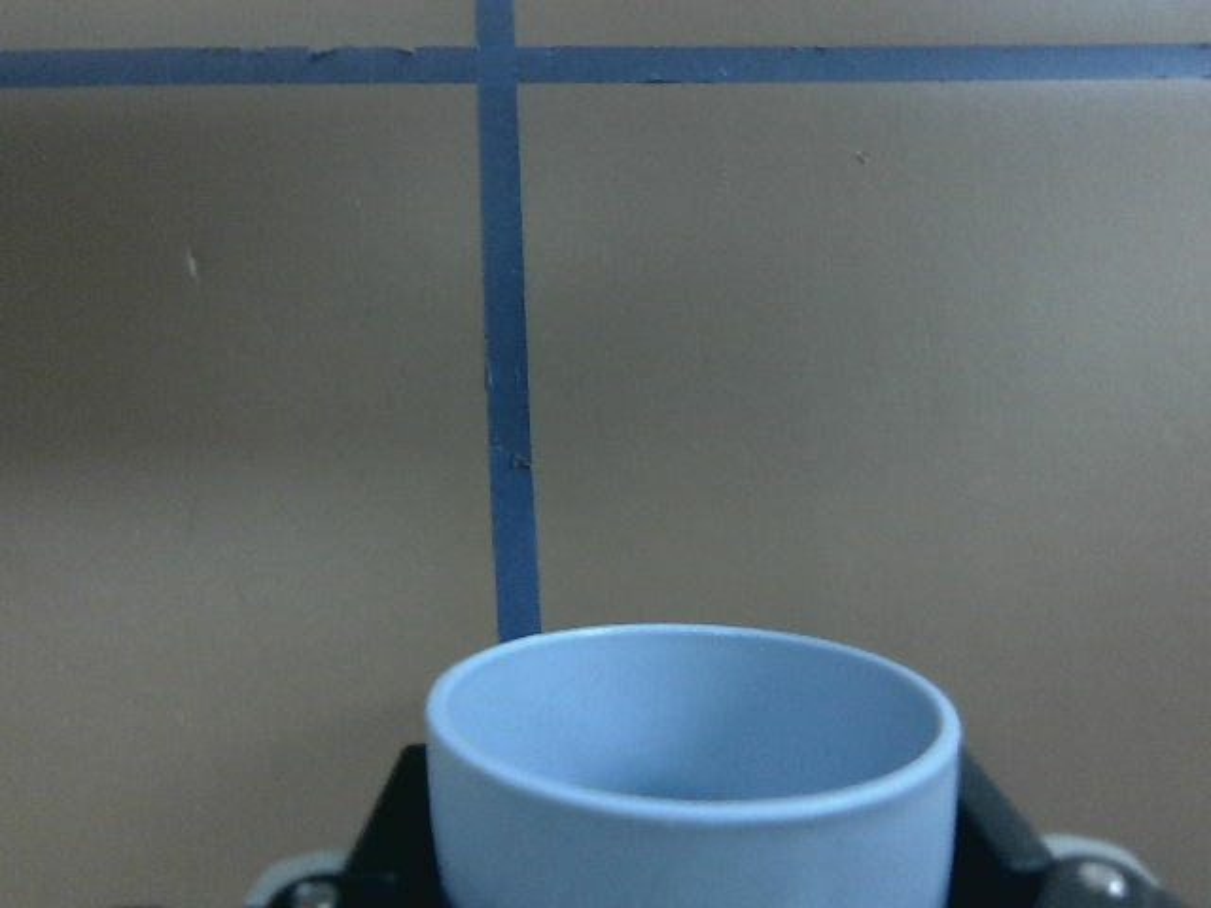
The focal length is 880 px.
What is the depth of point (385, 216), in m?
0.21
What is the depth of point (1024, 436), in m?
0.22
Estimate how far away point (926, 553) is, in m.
0.21
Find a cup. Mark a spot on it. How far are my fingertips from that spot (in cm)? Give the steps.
Where the fingertips would meet: pixel (674, 773), depth: about 16.0 cm
Cup: pixel (625, 765), depth: about 14.5 cm
Forward = object depth - fingertip depth = 14.5 - 16.0 = -1.5 cm
Right of the fingertips: about -0.9 cm
Down from the fingertips: about -0.7 cm
Distance = sqrt(forward^2 + right^2 + down^2) = sqrt((-1.5)^2 + (-0.9)^2 + (-0.7)^2) = 1.9 cm
